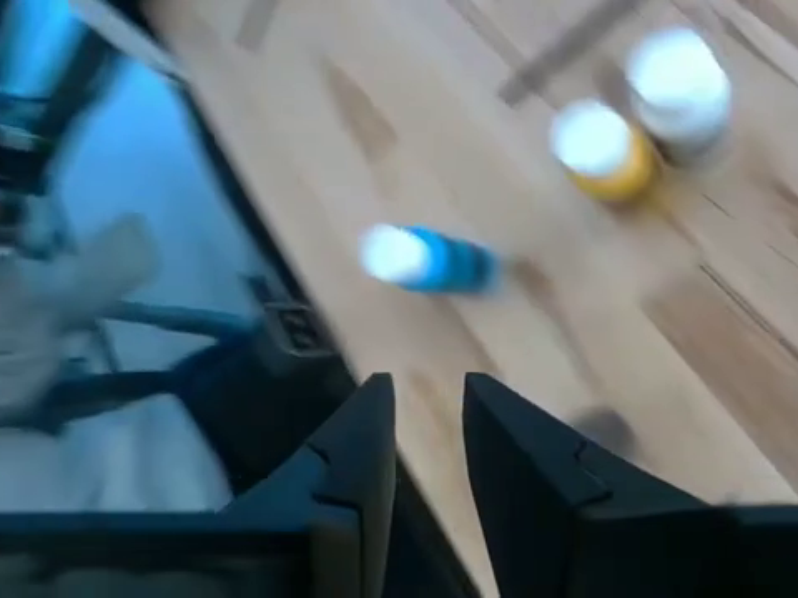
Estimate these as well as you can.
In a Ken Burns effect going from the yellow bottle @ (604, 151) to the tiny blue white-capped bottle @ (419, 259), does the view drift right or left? left
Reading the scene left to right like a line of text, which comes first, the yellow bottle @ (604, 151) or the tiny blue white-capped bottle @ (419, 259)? the tiny blue white-capped bottle
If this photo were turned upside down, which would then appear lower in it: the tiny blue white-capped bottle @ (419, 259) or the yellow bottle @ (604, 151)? the yellow bottle
